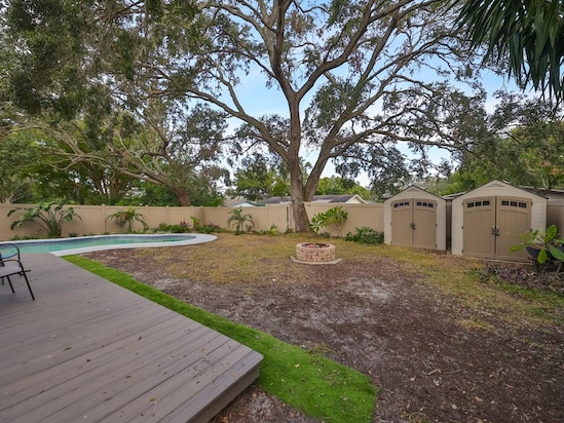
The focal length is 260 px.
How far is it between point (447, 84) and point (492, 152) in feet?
10.1

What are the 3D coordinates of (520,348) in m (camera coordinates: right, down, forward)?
(2.48, 1.42, 2.61)

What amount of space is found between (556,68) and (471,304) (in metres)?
3.05

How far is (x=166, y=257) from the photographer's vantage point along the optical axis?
22.8 ft

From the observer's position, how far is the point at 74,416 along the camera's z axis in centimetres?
151

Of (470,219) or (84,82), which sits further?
(470,219)

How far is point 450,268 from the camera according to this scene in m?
5.74

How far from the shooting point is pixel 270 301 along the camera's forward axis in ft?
12.7

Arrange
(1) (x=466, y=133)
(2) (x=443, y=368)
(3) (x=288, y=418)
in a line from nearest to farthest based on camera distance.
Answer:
1. (3) (x=288, y=418)
2. (2) (x=443, y=368)
3. (1) (x=466, y=133)

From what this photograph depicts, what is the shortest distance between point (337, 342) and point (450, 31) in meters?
10.5

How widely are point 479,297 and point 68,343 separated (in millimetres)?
5283

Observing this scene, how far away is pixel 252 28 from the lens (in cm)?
1063

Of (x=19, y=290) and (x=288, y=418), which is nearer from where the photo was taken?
(x=288, y=418)

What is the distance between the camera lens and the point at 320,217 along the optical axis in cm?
1052

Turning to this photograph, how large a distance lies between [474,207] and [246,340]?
7189 mm

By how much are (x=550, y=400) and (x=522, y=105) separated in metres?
9.89

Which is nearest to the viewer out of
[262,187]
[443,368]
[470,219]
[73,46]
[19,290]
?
[443,368]

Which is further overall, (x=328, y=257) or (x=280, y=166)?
(x=280, y=166)

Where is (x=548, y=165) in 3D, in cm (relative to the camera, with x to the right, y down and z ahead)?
(1034, -177, 972)

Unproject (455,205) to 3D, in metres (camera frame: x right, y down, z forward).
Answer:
(5.02, -0.16, 7.29)

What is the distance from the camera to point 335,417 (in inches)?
68.9

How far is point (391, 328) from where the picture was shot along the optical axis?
3.06 m

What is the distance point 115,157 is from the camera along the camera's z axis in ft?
43.8
